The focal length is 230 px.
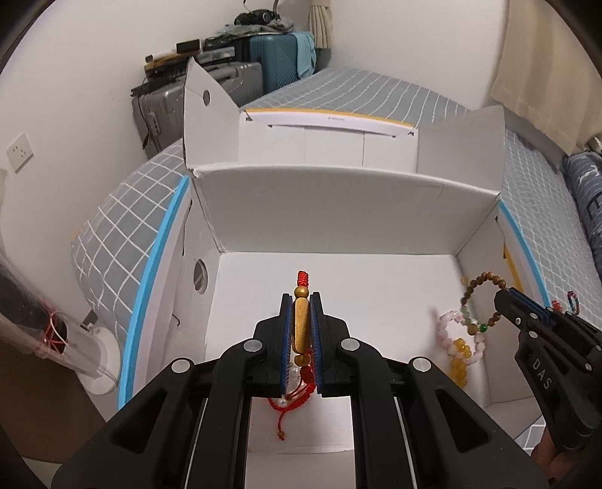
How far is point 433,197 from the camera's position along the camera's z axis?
200 mm

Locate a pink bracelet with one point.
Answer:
(448,331)

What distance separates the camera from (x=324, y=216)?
224mm

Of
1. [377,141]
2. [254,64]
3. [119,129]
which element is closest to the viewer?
[377,141]

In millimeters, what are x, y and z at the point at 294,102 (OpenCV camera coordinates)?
(-16, -470, 649)

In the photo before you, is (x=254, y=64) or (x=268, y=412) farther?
(x=254, y=64)

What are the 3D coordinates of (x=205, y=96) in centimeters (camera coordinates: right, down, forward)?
(-10.1, -16.2, 19.5)

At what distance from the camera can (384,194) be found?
0.657ft

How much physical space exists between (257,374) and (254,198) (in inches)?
6.52

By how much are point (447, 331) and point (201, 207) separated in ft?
0.969

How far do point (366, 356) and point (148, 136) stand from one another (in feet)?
2.661

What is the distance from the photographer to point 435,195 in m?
0.198

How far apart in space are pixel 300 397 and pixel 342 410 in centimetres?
4.3

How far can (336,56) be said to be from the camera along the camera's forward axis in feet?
2.991

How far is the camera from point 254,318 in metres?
0.225

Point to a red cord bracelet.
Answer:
(301, 327)

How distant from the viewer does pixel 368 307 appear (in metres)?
0.236

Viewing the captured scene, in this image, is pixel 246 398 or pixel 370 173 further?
pixel 370 173

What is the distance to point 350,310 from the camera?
234 mm
